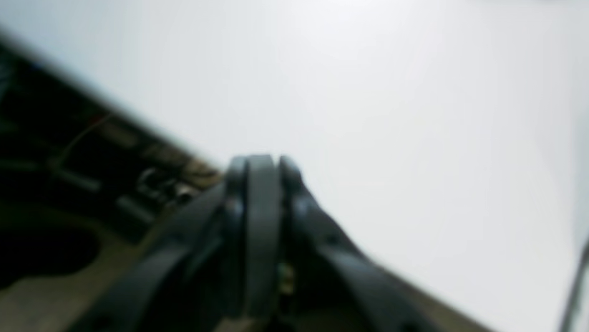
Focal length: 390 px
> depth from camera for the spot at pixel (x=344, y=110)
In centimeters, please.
About 16 cm from the camera.
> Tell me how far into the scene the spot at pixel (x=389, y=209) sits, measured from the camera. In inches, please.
Approximately 7 in.
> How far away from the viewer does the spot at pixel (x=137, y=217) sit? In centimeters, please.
Roughly 83 cm from the viewpoint.
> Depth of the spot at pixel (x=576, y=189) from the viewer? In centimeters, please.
Depth: 18 cm.
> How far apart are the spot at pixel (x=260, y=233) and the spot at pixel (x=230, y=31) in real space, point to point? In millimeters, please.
roughly 93 mm
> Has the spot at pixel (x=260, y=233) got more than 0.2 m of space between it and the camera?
Nope
